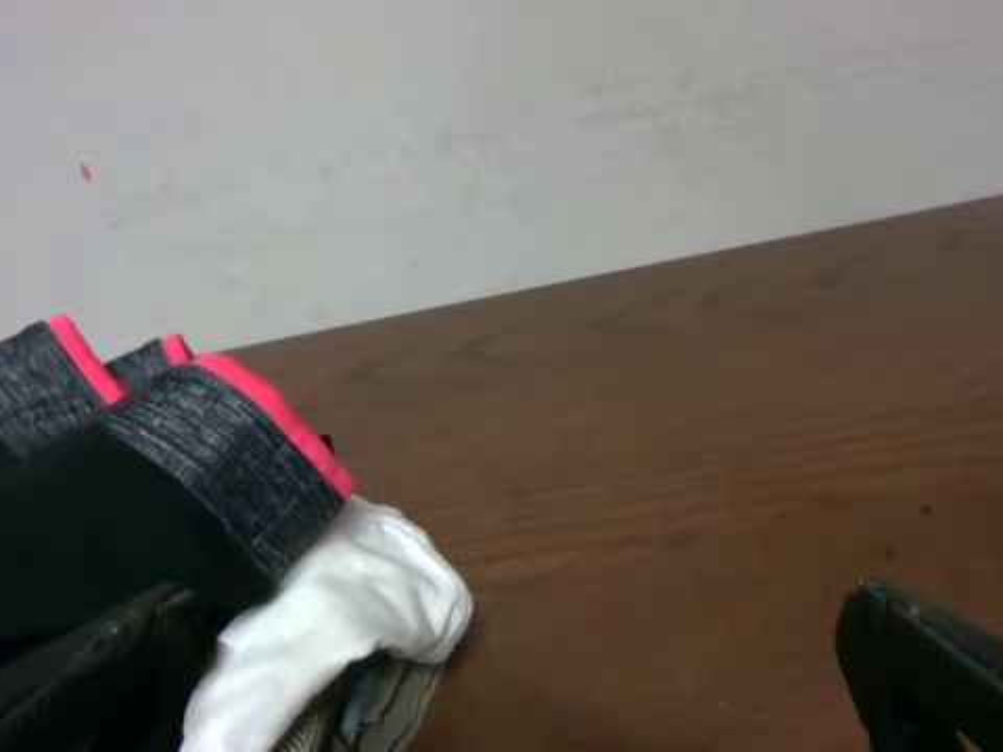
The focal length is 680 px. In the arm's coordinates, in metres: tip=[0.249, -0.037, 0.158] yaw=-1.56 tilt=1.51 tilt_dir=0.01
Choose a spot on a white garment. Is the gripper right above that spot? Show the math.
White garment: at (372, 596)
Spot straight below the gripper: below the image
Error right in the image ≈ -0.064 m
Error up in the image ≈ 0.106 m
Image right, in the arm's axes = (cos(yaw), sin(yaw)) = (cos(-1.56), sin(-1.56)) = (0.011, -1.000)
Image up, in the arm's axes = (-sin(yaw), cos(yaw)) = (1.000, 0.011)
Move = error right · image right + error up · image up = -0.064 · (0.011, -1.000) + 0.106 · (1.000, 0.011) = (0.105, 0.065) m
Target = tip + move = (0.249, -0.037) + (0.105, 0.065) = (0.354, 0.028) m
Distance to move = √(0.105² + 0.065²) = 0.123 m
Lined up (within 0.02 m)? 0.123 ≥ 0.02, so no
